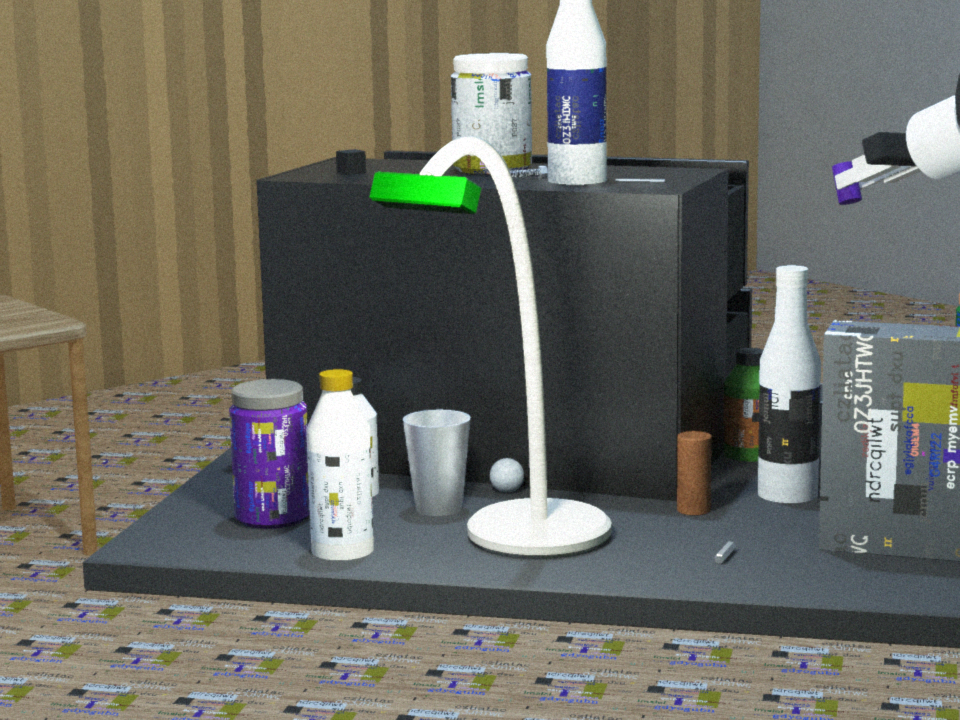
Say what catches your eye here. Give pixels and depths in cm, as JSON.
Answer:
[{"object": "cylinder", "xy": [694, 473], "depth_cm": 181.9}]

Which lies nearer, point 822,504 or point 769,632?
point 769,632

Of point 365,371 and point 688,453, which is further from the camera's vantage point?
point 365,371

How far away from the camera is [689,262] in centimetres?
185.1

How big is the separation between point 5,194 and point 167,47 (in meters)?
0.588

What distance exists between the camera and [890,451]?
1.682m

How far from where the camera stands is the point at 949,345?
1.644 meters

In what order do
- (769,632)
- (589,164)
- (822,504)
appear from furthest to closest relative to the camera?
(589,164) → (822,504) → (769,632)

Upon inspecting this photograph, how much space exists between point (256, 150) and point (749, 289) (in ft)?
10.388

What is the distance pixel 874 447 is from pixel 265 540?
574 millimetres

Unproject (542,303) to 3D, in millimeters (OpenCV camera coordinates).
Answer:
(63, -57, 1878)

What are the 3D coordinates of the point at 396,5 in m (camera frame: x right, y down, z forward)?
(-0.238, -1.011, 5.346)

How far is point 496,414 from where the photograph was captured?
6.311 feet

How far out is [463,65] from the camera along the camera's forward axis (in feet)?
6.429

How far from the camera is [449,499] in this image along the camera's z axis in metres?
1.840

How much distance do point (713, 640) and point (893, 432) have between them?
156.1 cm

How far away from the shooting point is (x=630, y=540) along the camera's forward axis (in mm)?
1760

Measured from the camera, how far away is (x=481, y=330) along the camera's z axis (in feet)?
6.262
